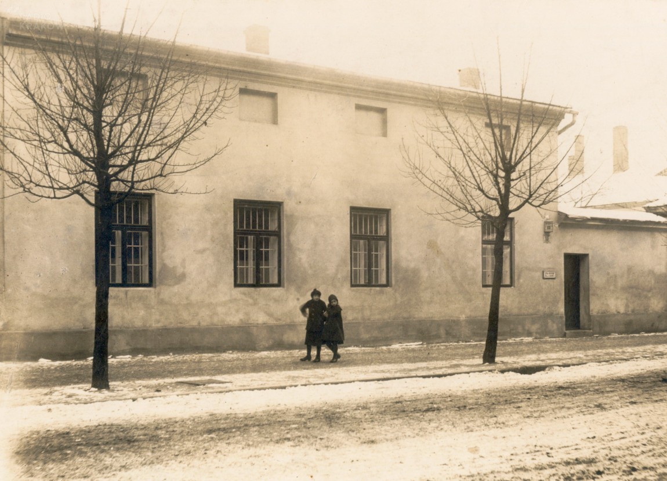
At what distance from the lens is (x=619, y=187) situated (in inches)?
1305

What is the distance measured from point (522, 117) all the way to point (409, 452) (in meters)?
14.3

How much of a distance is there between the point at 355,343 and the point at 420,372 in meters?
4.84

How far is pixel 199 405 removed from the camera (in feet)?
27.5

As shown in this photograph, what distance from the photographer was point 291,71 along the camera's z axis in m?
15.4

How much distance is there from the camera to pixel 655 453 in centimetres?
633

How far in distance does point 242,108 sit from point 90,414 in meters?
8.85

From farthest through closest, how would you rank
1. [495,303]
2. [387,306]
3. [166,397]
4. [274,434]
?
[387,306]
[495,303]
[166,397]
[274,434]

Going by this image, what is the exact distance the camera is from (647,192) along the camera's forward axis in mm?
31141

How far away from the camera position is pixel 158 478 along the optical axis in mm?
5422

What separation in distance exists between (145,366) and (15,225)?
3.60 m

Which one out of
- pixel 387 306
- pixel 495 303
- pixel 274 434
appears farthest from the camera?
pixel 387 306

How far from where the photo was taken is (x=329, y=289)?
1600 cm

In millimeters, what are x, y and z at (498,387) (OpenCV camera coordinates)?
(2402, 2145, 9961)

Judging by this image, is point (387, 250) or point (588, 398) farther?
point (387, 250)

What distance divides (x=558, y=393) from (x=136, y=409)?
5.67 m

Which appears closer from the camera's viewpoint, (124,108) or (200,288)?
(124,108)

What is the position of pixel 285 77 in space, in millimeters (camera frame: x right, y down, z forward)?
(-1094, -3681, 15453)

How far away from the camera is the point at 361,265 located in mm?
16719

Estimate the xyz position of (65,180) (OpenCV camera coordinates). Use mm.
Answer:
(-5107, -1140, 13055)

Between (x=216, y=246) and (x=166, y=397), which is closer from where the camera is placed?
(x=166, y=397)

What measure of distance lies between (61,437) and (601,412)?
6060 mm

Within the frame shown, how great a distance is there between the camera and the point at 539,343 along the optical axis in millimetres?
17438
